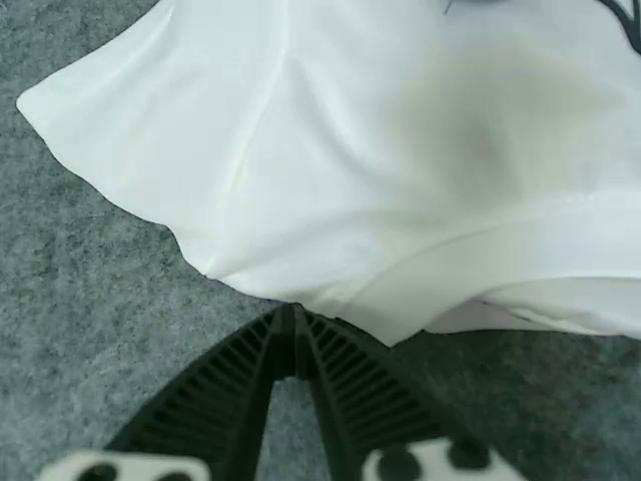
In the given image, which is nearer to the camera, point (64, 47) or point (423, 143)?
point (423, 143)

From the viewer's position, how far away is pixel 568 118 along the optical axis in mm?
141

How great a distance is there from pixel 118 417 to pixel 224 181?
83 mm

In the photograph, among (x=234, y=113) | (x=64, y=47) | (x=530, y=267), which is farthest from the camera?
(x=64, y=47)

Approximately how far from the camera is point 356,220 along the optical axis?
5.51 inches

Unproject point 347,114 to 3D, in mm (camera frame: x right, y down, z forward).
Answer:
(9, -42, 148)

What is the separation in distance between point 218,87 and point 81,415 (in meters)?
0.117

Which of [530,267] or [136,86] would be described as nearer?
[530,267]

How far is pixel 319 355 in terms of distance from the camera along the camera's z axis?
0.106 metres

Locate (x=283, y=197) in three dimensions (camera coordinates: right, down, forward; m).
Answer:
(-0.011, -0.014, 0.144)

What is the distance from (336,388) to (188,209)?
8.2 cm

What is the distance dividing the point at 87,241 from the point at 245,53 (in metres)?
0.086

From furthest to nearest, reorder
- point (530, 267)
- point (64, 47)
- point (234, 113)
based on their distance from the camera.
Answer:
point (64, 47), point (234, 113), point (530, 267)

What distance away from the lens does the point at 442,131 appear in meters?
0.145

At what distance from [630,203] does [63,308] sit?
0.603 ft

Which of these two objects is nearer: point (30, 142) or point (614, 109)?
point (614, 109)

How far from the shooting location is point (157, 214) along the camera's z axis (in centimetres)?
15.1

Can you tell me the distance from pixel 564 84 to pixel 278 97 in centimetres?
9.1

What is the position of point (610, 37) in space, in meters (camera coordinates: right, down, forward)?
(0.094, -0.066, 0.145)

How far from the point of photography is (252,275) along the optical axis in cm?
14.2

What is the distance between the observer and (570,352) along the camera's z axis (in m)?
0.142

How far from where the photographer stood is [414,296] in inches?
5.33

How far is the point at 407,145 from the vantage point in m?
0.144
